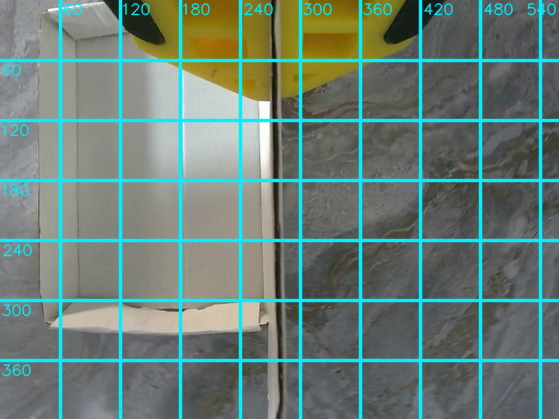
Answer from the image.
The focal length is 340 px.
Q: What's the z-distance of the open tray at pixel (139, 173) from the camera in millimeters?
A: 224 millimeters
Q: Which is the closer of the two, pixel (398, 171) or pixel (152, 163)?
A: Pixel (152, 163)
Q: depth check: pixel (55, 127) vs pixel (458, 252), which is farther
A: Pixel (458, 252)
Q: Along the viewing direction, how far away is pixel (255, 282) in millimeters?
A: 223 millimeters
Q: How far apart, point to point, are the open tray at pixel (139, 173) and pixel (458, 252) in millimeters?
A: 256 millimeters
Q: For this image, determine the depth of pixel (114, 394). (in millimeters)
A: 226 millimeters
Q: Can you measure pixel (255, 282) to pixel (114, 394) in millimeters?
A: 122 millimeters
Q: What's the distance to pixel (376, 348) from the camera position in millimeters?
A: 260 millimeters
